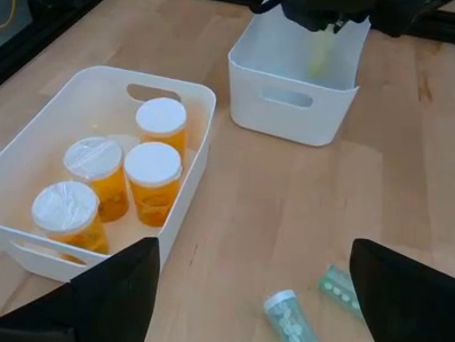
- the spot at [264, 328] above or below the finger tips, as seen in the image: below
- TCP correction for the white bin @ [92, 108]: 14.1 centimetres to the left and 1.2 centimetres up
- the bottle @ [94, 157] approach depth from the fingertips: 19.0 centimetres
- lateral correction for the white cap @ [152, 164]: left
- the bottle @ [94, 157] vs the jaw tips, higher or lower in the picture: higher
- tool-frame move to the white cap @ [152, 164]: 6.5 centimetres to the left, 2.1 centimetres down and 18.9 centimetres forward
